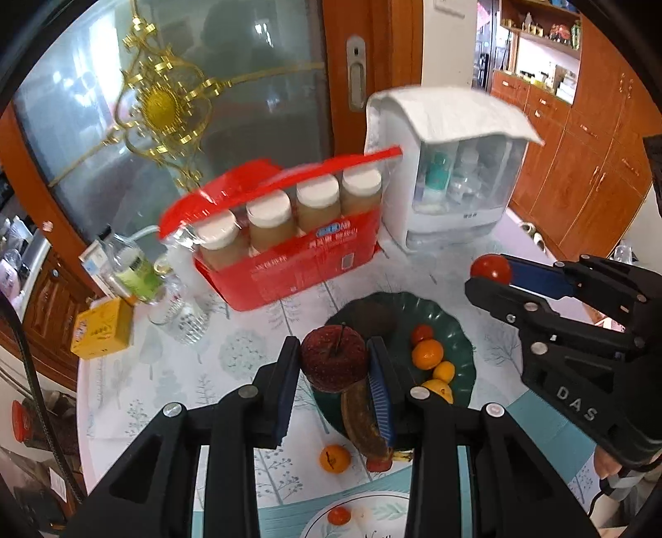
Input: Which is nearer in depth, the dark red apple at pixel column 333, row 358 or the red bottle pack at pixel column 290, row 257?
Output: In the comparison between the dark red apple at pixel column 333, row 358 and the red bottle pack at pixel column 290, row 257, the closer to the camera is the dark red apple.
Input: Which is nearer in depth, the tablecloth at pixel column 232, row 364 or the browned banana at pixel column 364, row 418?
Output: In the comparison between the tablecloth at pixel column 232, row 364 and the browned banana at pixel column 364, row 418, the closer to the camera is the browned banana.
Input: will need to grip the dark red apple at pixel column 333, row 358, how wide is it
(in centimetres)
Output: The real-world width of the dark red apple at pixel column 333, row 358 is close to 2.9 cm.
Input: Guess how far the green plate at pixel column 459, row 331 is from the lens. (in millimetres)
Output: The distance from the camera to the green plate at pixel column 459, row 331 is 352 mm.
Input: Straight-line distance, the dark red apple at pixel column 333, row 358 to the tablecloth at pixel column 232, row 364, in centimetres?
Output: In the real scene, the dark red apple at pixel column 333, row 358 and the tablecloth at pixel column 232, row 364 are separated by 32.9 cm, point to point.
